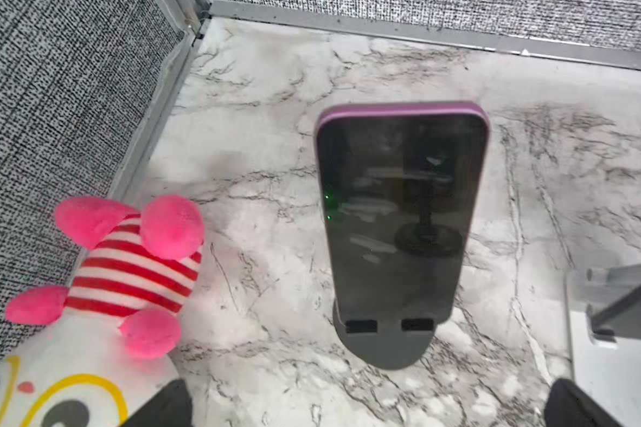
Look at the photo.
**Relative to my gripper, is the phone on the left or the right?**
Right.

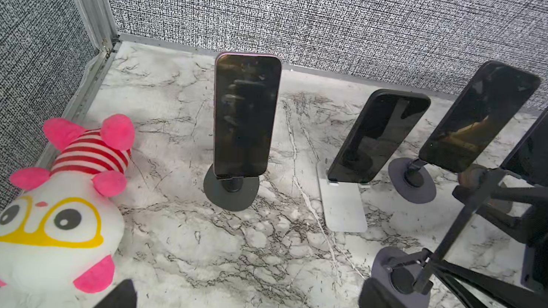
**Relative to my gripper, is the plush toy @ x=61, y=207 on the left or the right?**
Left.

